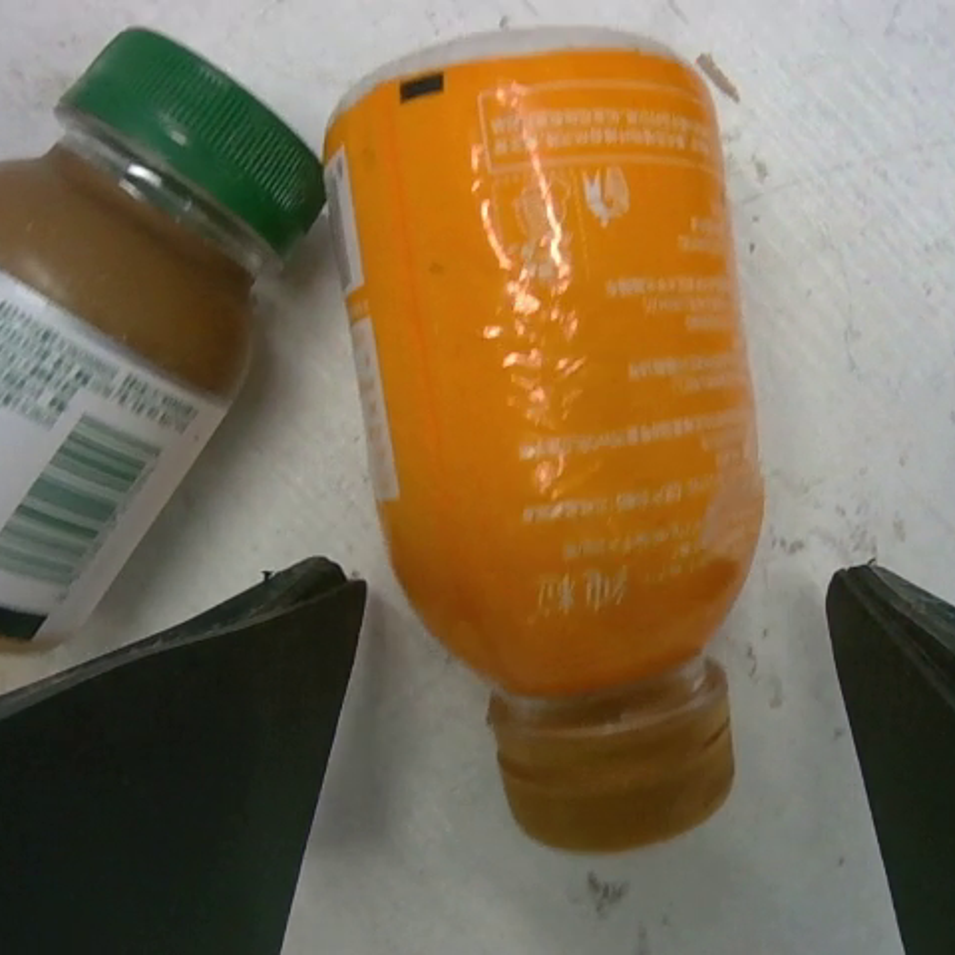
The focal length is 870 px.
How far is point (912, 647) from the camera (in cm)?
11.2
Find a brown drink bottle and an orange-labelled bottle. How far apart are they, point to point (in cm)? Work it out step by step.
Brown drink bottle: pixel (30, 398), depth: about 11.8 cm
Orange-labelled bottle: pixel (558, 381), depth: about 11.3 cm
Gap across the image: about 7.3 cm
Depth gap = 11.8 - 11.3 = 0.5 cm
Straight-line distance = sqrt(gap across the image^2 + depth gap^2) = sqrt(7.3^2 + 0.5^2) = 7.3 cm
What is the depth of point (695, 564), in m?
0.123
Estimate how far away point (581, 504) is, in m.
0.115
